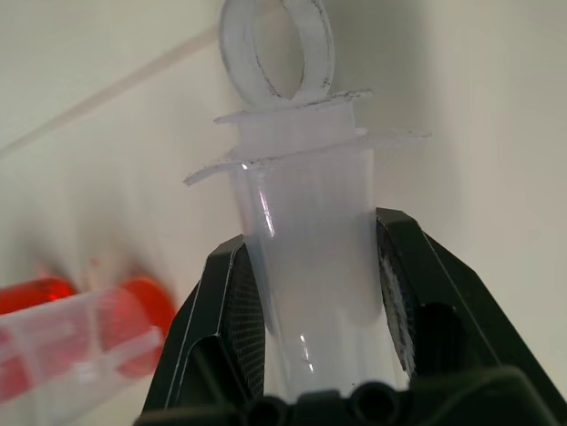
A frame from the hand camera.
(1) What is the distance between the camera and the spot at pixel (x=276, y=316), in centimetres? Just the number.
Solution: 9.0
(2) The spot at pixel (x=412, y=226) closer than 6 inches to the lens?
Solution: yes
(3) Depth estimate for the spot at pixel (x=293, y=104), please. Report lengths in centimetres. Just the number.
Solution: 7.8
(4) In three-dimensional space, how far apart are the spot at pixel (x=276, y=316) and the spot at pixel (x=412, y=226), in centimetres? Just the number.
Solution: 3.9
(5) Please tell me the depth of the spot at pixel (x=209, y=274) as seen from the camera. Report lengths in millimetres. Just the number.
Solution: 76
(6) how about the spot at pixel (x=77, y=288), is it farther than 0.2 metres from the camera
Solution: yes
